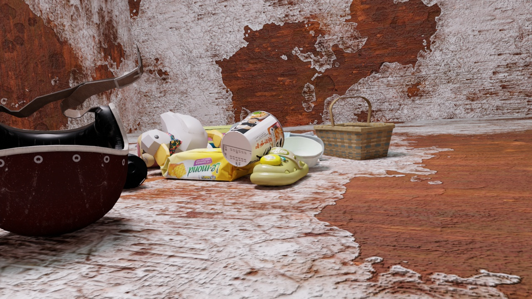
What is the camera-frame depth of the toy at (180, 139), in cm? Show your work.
Edges: (141, 158), (219, 130)
True size parallel to the image plane ≈ 25.3 cm
Size in pixels = √((219 − 141)² + (158 − 130)²) = 83 px
Focal length ≈ 380 px
Depth = focal length × true size / size in pixels = 380 × 25.3 / 83 = 115.8 cm
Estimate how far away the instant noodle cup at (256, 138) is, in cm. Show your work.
Edges: (223, 155), (279, 122)
True size parallel to the image plane ≈ 15.7 cm
Size in pixels = √((279 − 223)² + (155 − 122)²) = 65 px
Depth = focal length × true size / size in pixels = 380 × 15.7 / 65 = 91.8 cm
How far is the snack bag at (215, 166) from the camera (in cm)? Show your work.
Edges: (166, 159), (258, 163)
True size parallel to the image plane ≈ 24.6 cm
Size in pixels = √((258 − 166)² + (163 − 159)²) = 92 px
Depth = focal length × true size / size in pixels = 380 × 24.6 / 92 = 101.6 cm
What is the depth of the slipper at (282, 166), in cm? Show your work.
Edges: (253, 169), (308, 169)
True size parallel to the image plane ≈ 12.8 cm
Size in pixels = 308 − 253 = 55 px
Depth = focal length × true size / size in pixels = 380 × 12.8 / 55 = 88.4 cm
